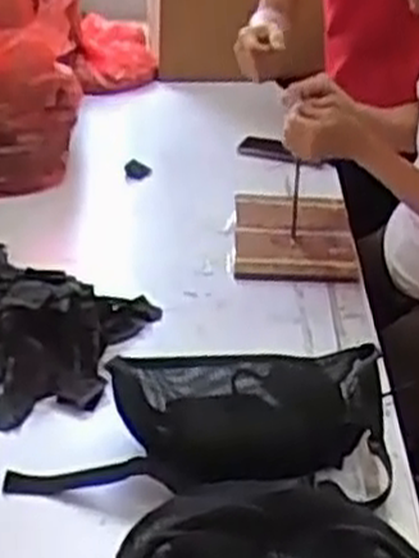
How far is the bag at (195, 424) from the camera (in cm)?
100.1
